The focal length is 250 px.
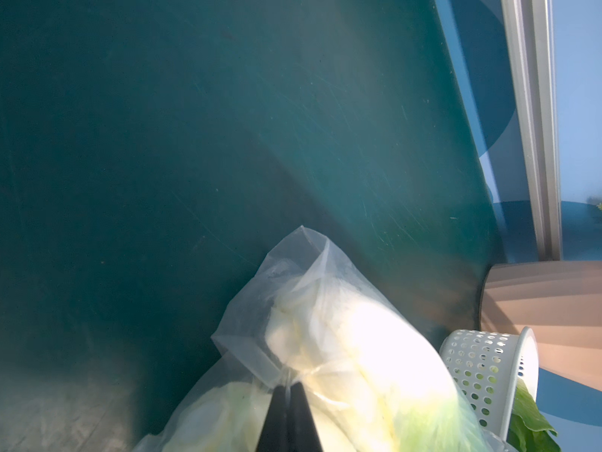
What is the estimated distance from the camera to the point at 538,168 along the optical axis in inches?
13.98

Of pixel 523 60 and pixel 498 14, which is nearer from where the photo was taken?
pixel 523 60

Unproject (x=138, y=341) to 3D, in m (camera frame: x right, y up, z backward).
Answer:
(-0.076, -0.051, -0.111)

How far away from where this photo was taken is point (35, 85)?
0.298 ft

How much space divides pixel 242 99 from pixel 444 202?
29.7 centimetres

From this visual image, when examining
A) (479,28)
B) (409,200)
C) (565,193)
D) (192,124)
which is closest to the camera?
(192,124)

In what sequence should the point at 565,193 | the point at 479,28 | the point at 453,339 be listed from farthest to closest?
the point at 565,193 > the point at 453,339 > the point at 479,28

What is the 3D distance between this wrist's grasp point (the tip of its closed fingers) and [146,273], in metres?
0.080

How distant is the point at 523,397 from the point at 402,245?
267mm

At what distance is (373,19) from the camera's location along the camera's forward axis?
0.227 m

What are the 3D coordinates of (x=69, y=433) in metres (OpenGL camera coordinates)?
(-0.096, -0.081, -0.094)

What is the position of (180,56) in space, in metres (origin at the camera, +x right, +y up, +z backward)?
(-0.059, 0.076, -0.125)

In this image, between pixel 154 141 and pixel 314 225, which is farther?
pixel 314 225

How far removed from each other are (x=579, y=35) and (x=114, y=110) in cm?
43.1

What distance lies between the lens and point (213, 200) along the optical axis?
5.33 inches

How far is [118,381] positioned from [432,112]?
362 millimetres

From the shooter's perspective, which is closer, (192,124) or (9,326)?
(9,326)

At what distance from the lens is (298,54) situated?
0.174 m

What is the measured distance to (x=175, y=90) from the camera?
0.403 feet

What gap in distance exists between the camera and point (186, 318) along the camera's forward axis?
0.126 meters

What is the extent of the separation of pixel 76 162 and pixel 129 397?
0.327 ft

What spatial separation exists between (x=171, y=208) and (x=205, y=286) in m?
0.042

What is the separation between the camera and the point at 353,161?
214 millimetres

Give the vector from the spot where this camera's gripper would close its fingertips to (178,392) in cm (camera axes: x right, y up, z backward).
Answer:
(-5.9, -2.4, -3.2)

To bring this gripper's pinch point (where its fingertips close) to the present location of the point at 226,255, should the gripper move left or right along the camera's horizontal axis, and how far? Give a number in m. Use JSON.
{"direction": "left", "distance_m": 0.038}

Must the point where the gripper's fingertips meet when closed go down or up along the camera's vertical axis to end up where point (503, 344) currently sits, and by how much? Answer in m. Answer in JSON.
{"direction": "down", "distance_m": 0.078}

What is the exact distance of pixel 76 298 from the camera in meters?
0.097
